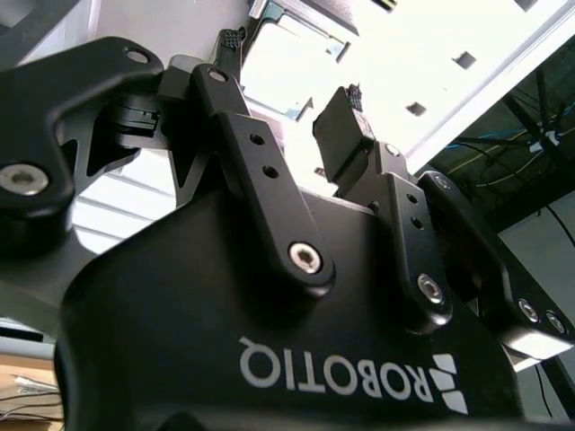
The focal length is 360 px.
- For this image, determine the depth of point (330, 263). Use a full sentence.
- From the lens, point (330, 263) is about 7.3 centimeters away.
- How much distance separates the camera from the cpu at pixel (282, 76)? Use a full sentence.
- As far as I can tell, the cpu at pixel (282, 76) is 21.0 centimeters from the camera.
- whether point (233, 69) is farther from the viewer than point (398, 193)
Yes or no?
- Yes.
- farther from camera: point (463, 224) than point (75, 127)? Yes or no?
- Yes.
